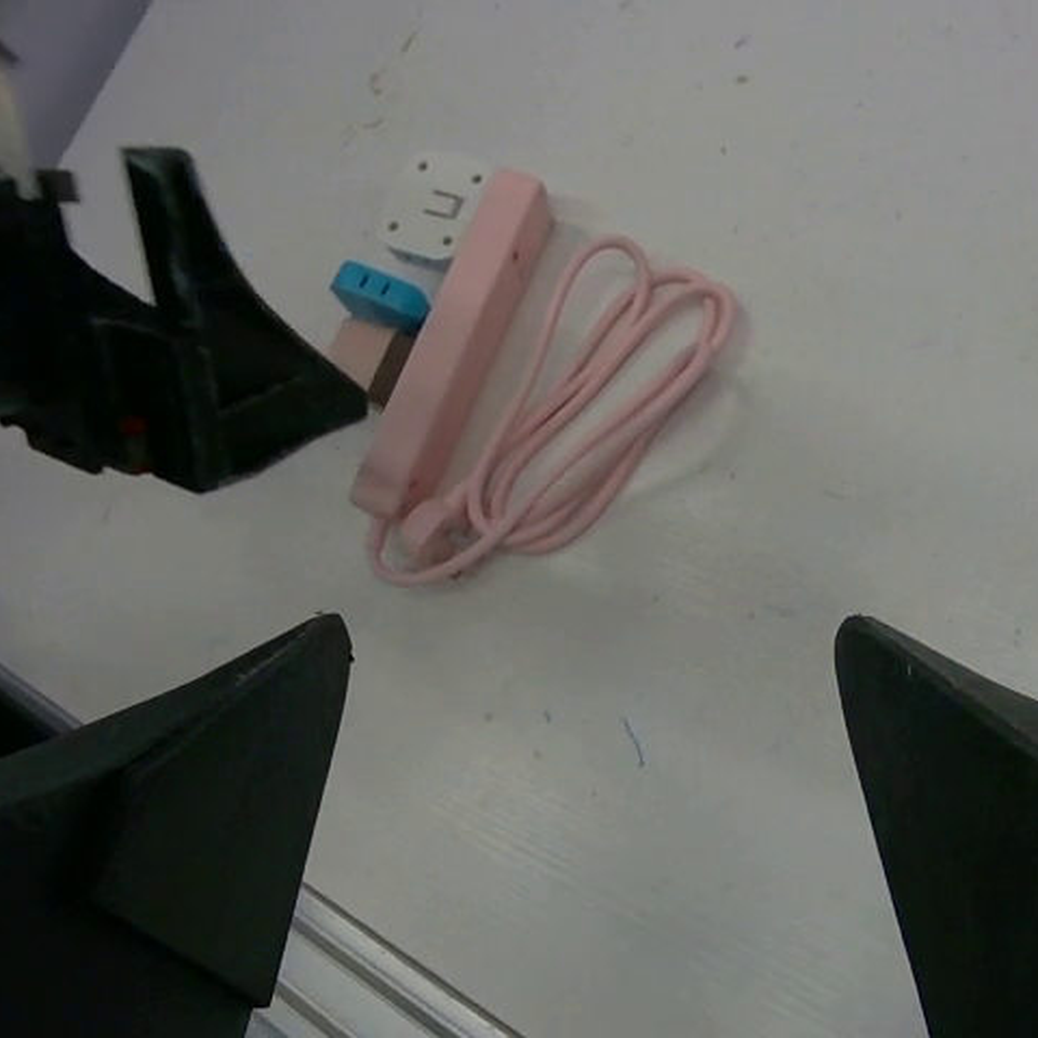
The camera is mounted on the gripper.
<question>Discarding the one that sits higher in the picture, which of the white plug seen at 435,195 or the pink socket strip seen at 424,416 is kept? Answer in JSON.</question>
<answer>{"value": "the pink socket strip"}</answer>
<question>If you pan a magnifier upward starting at the photo's bottom edge, which of the white plug seen at 435,195 or the pink socket strip does it pass over first? Answer in JSON.</question>
<answer>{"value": "the pink socket strip"}</answer>
